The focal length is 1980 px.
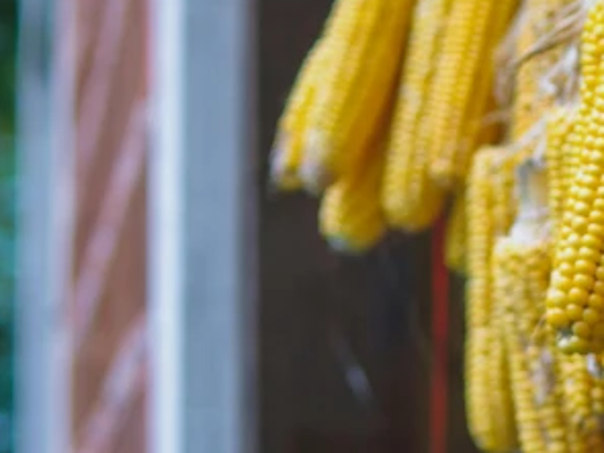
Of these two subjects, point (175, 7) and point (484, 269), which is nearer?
point (484, 269)

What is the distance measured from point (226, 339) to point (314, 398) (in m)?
0.19

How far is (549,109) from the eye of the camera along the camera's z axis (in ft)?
4.29

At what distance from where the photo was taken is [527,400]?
126 centimetres

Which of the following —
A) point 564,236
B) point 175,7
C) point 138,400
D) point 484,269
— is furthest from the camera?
point 138,400

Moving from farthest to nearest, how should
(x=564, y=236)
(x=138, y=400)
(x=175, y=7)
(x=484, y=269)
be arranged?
(x=138, y=400) → (x=175, y=7) → (x=484, y=269) → (x=564, y=236)

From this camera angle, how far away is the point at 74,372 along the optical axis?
534 cm

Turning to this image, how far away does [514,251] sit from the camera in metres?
1.24

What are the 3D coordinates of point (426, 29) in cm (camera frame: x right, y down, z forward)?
(10, -15, 151)

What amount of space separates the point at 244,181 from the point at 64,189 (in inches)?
164

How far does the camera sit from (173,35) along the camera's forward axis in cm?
232

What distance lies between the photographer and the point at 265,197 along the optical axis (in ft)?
6.27

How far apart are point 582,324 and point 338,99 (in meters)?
0.54

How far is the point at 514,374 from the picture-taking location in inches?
50.0

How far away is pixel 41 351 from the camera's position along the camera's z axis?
714 centimetres

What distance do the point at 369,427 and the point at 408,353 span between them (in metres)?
0.08

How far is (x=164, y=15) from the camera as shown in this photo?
2.48 meters

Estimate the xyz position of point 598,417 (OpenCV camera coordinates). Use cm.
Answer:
(17, 11, 113)

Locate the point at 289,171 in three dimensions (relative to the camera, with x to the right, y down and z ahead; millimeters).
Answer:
(-10, -45, 1631)

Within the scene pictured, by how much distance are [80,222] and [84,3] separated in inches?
22.5
